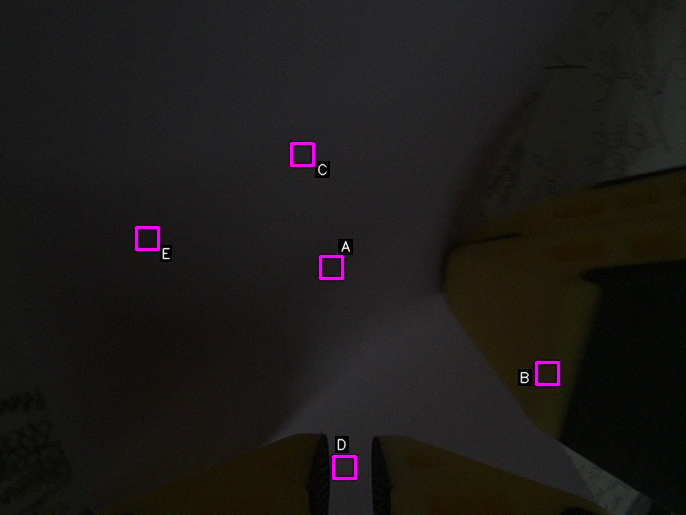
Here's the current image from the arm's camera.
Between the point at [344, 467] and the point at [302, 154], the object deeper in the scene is the point at [344, 467].
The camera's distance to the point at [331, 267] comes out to 4 in.
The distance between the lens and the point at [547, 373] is 4 in.
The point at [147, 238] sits 3 in from the camera.
